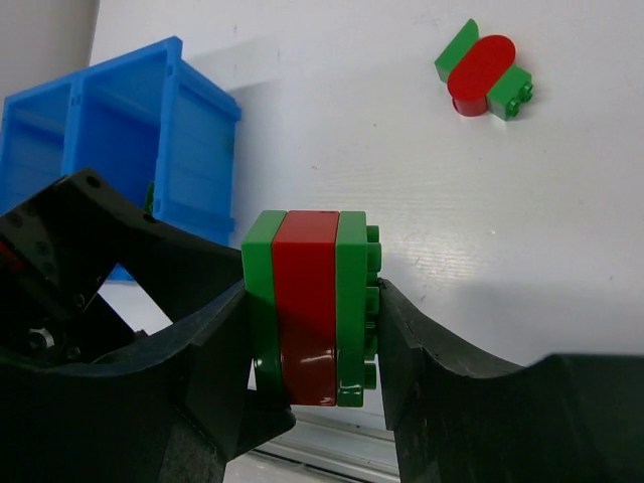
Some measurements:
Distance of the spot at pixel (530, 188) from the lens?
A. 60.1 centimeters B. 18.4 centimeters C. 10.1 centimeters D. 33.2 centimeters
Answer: D
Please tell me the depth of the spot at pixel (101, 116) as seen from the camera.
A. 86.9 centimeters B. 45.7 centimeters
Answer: B
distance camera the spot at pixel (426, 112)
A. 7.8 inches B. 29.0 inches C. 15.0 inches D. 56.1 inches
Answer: C
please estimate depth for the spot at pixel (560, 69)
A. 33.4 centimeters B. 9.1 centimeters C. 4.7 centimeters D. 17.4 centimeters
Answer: A
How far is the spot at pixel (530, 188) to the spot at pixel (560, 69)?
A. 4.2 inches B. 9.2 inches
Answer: A
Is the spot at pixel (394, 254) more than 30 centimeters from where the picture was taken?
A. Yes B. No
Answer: A
